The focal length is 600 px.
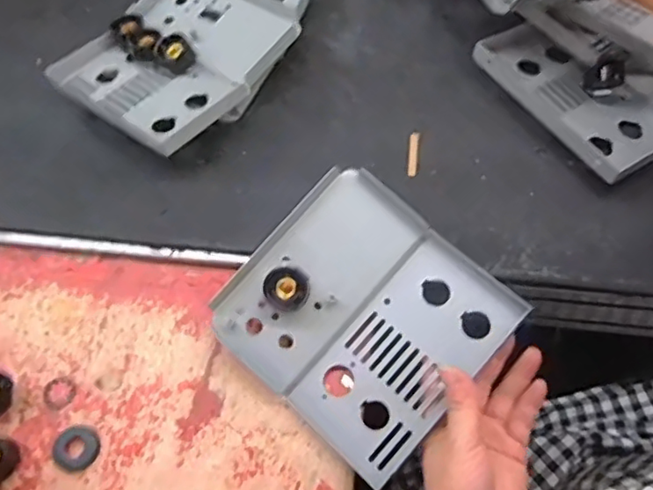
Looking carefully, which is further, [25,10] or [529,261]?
[25,10]

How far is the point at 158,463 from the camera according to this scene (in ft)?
1.38

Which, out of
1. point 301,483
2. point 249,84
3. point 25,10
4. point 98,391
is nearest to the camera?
point 301,483

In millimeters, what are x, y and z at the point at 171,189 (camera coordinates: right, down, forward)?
(-126, -45, 499)

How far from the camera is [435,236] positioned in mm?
425

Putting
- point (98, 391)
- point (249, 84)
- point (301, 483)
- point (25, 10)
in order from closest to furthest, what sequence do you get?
point (301, 483) < point (98, 391) < point (249, 84) < point (25, 10)

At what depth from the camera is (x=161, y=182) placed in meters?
0.50

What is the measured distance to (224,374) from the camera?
0.44m

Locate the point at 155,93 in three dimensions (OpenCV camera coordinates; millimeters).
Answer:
(-144, -127, 515)

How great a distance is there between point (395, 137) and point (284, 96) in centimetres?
10.7

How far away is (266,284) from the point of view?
16.44 inches

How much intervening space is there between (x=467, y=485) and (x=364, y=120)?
0.29 meters

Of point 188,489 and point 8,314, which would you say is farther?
point 8,314

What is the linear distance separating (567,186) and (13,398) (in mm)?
440

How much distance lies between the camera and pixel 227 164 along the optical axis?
503 millimetres

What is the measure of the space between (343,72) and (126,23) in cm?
20.2

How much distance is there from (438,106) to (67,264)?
326 millimetres

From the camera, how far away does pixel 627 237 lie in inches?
16.87

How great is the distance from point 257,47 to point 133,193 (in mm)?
164

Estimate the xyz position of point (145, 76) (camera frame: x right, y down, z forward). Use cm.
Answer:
(-15.7, -14.6, 53.2)

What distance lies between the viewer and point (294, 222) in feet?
1.44

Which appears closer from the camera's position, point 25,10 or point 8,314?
point 8,314

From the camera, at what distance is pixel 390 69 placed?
0.52 metres
